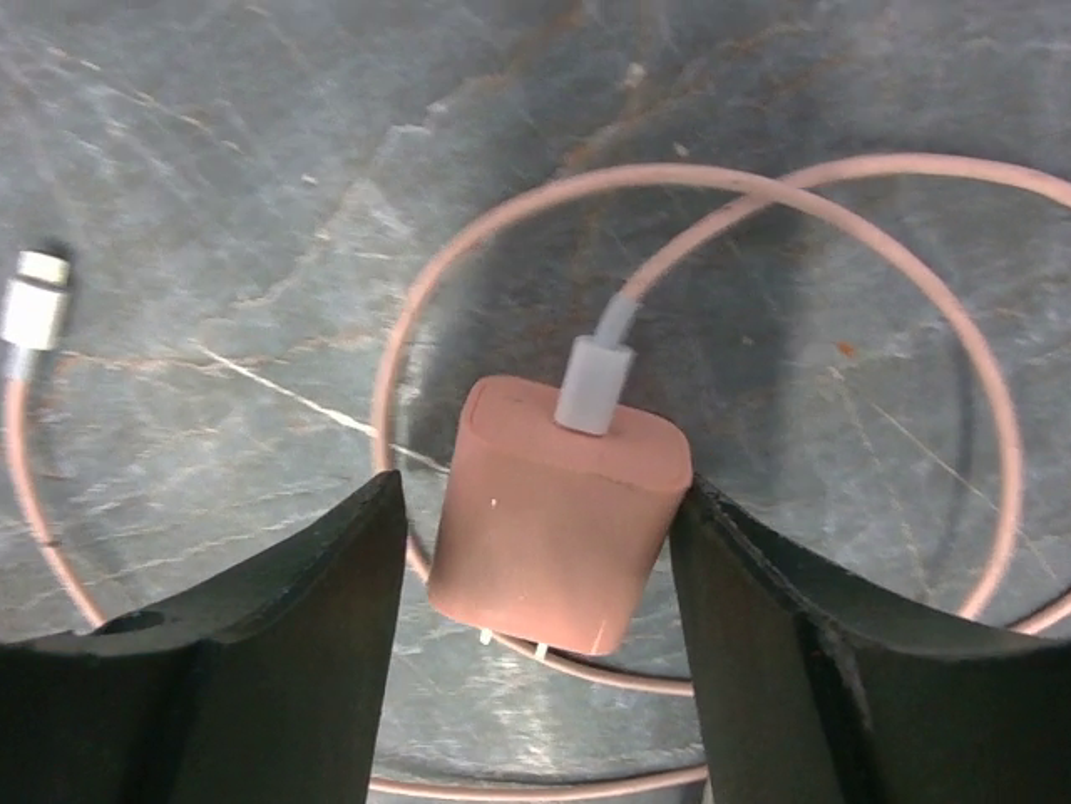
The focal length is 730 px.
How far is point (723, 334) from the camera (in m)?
0.14
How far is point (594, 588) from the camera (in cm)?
13.2
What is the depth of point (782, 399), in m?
0.14
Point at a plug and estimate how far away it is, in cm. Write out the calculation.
Position in the image: (561, 494)
Edge pixels: (446, 496), (665, 538)
Size in pixels = √((665 − 446)² + (538 − 496)²) = 223 px
Actual size ≈ 3.9 cm
Depth = focal length × actual size ÷ size in pixels = 730 × 3.9 ÷ 223 = 12.8 cm
